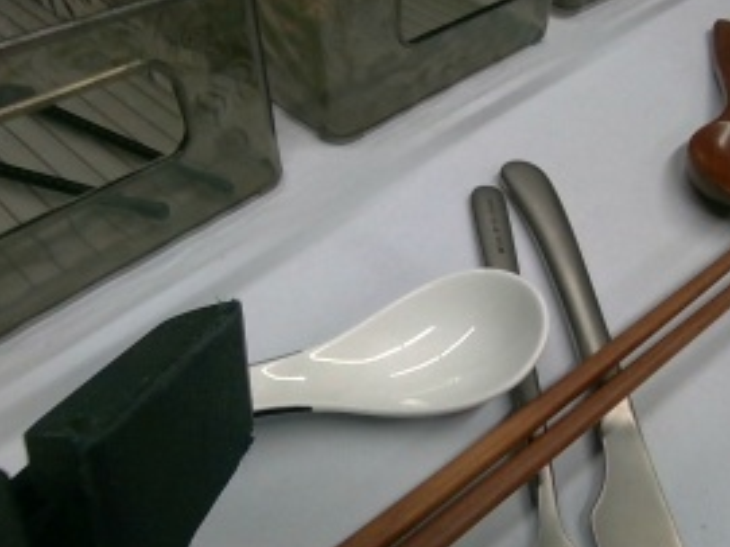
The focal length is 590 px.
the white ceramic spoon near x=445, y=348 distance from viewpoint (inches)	6
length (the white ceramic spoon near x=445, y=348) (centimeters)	7
